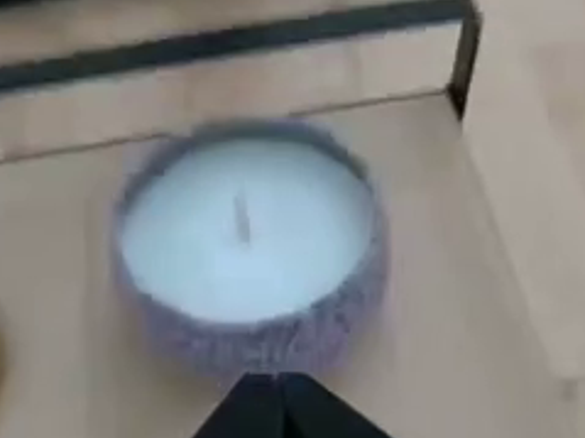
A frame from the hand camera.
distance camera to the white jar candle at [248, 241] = 172 mm
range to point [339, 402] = 92 mm
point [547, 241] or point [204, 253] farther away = Point [547, 241]
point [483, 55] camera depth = 459 mm
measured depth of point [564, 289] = 367 mm
